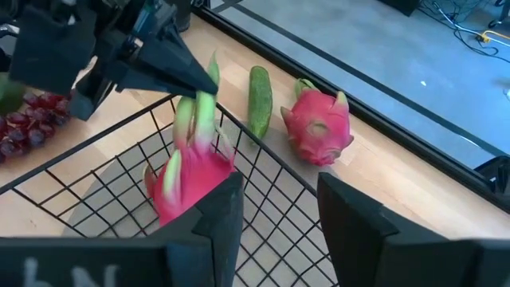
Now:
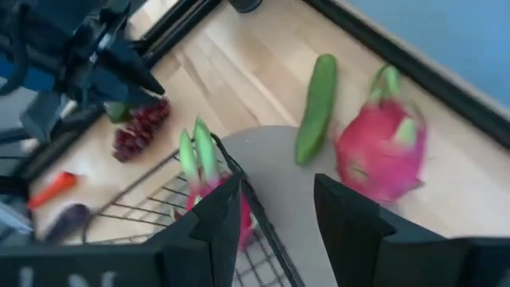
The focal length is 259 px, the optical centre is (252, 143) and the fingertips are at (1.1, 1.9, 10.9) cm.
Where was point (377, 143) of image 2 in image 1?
[327, 107]
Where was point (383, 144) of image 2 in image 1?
[330, 107]
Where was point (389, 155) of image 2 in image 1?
[336, 114]
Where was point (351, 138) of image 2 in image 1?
[303, 108]
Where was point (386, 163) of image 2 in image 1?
[336, 119]
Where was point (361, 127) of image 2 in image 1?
[309, 100]
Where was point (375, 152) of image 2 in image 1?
[327, 112]
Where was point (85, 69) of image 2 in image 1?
out of view
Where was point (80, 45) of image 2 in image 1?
out of view
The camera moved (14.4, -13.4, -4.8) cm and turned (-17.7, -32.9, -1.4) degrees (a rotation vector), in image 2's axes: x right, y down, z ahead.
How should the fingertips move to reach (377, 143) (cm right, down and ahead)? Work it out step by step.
Match in image 1: (327, 107)
Lens distortion: small
Corrected for the turn = (327, 107) rotated by (17.7, 32.9, 1.4) degrees = (585, -22)
Disparity in x = 585 - 377 = 208 px
Pixels from centre = 585 - 252 = 333 px
Depth = (focal length · move right - pixels from centre · move ahead) / disparity = (259 · 14.4 - 333 · (-4.8)) / 208 = (3729.6 - (-1598.4)) / 208 = 5328 / 208 = 25.6 cm
Right of the camera = (x - centre x) · depth / focal length = (377 - 252) · 25.6 / 259 = 12.4 cm
Down from the camera = (y - centre y) · depth / focal length = (143 - 143) · 25.6 / 259 = 0.0 cm
Offset = (right, down, depth) - fingertips = (12.4, 0.0, 25.6) - (1.1, 1.9, 10.9) = (11.3, -1.9, 14.7) cm
Would closing now pinch that exact spot? no
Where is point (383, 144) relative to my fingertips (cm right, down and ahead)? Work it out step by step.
Match in image 1: (330, 107)
Lens distortion: small
Corrected for the turn = (330, 107) rotated by (17.7, 32.9, 1.4) degrees = (593, -23)
Disparity in x = 593 - 383 = 210 px
Pixels from centre = 593 - 252 = 341 px
Depth = (focal length · move right - pixels from centre · move ahead) / disparity = (259 · 14.4 - 341 · (-4.8)) / 210 = (3729.6 - (-1636.8)) / 210 = 5366.4 / 210 = 25.6 cm
Right of the camera = (x - centre x) · depth / focal length = (383 - 252) · 25.6 / 259 = 12.9 cm
Down from the camera = (y - centre y) · depth / focal length = (144 - 143) · 25.6 / 259 = 0.1 cm
Offset = (right, down, depth) - fingertips = (12.9, 0.1, 25.6) - (1.1, 1.9, 10.9) = (11.8, -1.8, 14.7) cm
Would closing now pinch that exact spot? no
